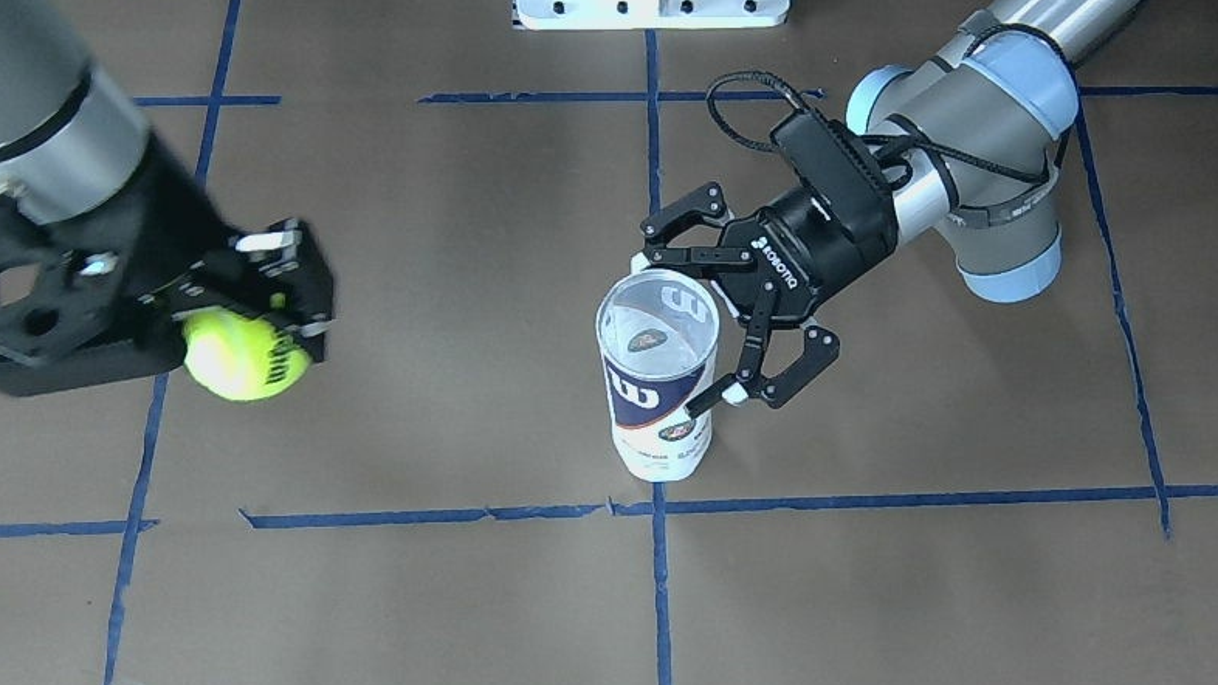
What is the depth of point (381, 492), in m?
0.833
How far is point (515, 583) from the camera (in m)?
0.807
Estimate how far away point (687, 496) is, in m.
0.838
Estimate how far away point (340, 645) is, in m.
0.783
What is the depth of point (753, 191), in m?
0.960
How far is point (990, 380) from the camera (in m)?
0.890
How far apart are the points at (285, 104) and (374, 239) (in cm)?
16.9
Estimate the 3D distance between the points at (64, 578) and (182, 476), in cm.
10.6
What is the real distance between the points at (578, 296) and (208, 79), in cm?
41.0
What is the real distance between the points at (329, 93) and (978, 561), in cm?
70.5
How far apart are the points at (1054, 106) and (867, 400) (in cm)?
29.2
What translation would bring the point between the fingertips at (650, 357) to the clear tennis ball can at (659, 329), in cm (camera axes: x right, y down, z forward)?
0.2, -2.1, 5.6
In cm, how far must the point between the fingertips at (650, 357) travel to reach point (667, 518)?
18.7
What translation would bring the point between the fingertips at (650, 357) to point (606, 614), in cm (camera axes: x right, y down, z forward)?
-4.1, 19.1, 11.2
